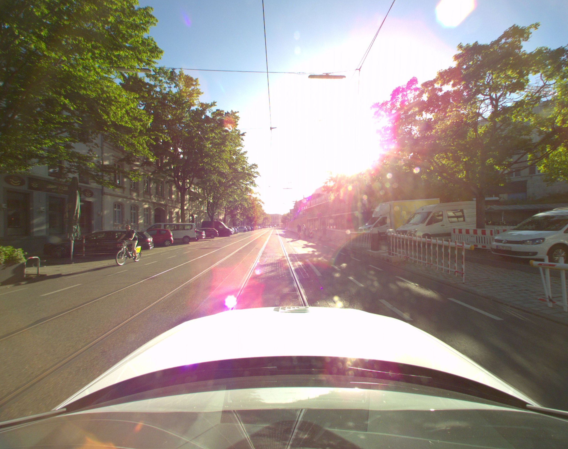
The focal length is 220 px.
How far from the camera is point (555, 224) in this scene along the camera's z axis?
804 cm

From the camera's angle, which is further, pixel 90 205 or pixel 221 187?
pixel 221 187

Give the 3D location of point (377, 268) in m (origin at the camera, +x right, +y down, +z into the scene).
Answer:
(3.37, 1.57, 7.74)

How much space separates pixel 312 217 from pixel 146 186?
4016 cm

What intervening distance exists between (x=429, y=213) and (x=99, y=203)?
974 inches

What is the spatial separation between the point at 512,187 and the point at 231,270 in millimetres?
50403

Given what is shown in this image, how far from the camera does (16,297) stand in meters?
5.24

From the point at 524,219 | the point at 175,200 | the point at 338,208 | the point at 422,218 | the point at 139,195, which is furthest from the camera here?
the point at 338,208

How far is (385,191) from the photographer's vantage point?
77.4 feet

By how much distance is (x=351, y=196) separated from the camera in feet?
82.8

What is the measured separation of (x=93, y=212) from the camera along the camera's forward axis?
57.9 ft

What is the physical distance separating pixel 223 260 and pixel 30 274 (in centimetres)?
636

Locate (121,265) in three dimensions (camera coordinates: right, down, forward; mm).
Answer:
(-7155, 1772, 9697)

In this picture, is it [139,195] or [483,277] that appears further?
[139,195]

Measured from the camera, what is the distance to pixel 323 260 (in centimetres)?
959

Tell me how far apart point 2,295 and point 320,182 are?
81.9 feet

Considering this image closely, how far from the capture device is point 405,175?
2183 centimetres

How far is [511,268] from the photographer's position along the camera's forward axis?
6.84 metres

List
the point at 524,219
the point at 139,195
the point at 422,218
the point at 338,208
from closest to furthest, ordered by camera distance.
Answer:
the point at 524,219 → the point at 422,218 → the point at 139,195 → the point at 338,208

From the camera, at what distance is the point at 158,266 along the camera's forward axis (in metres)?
8.68

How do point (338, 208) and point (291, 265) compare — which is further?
point (338, 208)

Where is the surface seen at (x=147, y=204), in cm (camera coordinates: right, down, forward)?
(-1551, -223, 2498)

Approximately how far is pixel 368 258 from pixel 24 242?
19.1m
